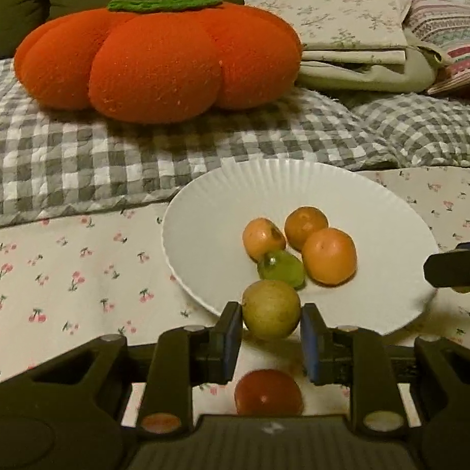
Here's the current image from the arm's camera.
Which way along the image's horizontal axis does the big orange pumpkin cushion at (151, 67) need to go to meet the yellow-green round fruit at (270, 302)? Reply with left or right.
right
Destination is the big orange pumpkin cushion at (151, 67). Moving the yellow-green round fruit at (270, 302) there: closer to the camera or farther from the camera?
farther
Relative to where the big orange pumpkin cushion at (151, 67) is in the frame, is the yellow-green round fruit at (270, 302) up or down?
down
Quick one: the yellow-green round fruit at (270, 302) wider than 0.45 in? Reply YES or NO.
YES
